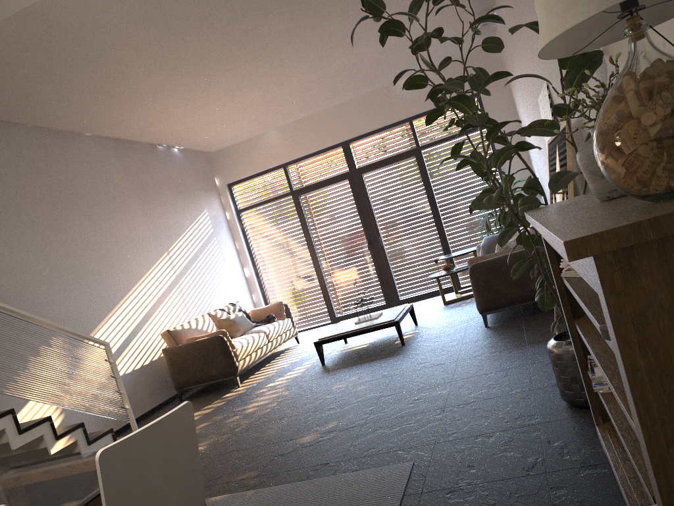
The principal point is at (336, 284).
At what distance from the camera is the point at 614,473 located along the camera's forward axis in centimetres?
241

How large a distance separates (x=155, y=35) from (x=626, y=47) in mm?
4015

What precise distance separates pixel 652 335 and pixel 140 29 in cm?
476

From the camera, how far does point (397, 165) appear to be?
9614mm

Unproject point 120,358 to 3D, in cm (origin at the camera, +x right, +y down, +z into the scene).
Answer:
(-253, 86, 681)

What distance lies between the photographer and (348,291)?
1017 centimetres

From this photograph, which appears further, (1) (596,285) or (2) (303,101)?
(2) (303,101)

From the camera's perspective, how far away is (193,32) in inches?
200

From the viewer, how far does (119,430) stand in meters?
6.48

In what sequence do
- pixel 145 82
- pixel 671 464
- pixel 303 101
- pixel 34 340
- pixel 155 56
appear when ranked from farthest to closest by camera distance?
1. pixel 303 101
2. pixel 145 82
3. pixel 155 56
4. pixel 34 340
5. pixel 671 464

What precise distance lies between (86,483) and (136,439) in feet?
1.78

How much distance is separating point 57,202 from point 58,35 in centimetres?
256

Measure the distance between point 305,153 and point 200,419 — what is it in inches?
210

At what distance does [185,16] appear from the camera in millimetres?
4735

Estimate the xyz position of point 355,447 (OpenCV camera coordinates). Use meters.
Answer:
(0.12, 1.06, 3.79)

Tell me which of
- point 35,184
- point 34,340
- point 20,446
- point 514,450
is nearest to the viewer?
point 514,450

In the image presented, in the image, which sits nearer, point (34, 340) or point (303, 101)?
point (34, 340)

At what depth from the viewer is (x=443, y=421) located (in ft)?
12.3

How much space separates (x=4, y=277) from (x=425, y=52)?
581 cm

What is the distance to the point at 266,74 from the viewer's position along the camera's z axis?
677 cm

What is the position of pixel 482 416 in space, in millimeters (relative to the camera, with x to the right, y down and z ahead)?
(909, 819, 3650)

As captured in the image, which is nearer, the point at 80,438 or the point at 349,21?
the point at 80,438

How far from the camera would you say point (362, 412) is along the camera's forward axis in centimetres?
450
